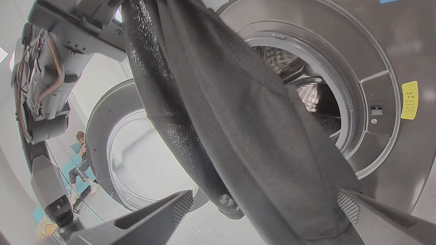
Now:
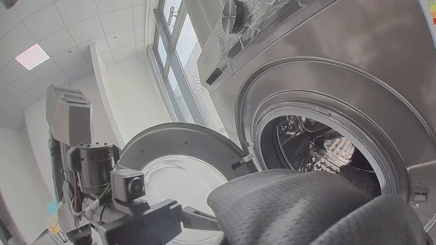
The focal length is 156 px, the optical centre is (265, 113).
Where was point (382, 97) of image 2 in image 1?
[328, 15]
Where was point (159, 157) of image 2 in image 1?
[129, 114]
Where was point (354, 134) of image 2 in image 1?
[307, 53]
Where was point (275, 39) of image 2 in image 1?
out of view
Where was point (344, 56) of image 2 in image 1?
out of view
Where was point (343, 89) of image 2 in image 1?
[295, 13]
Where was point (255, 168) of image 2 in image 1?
hidden
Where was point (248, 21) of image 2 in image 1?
out of view
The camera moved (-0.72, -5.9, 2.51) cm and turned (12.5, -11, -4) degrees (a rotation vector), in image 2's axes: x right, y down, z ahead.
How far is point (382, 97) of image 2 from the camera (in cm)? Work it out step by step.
Same point in image 1: (328, 15)
Lens distortion: too large to triangulate
Depth ~ 13.8 cm
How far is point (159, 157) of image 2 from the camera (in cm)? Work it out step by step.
Same point in image 1: (129, 114)
Lens distortion: too large to triangulate
Depth ~ 35.3 cm
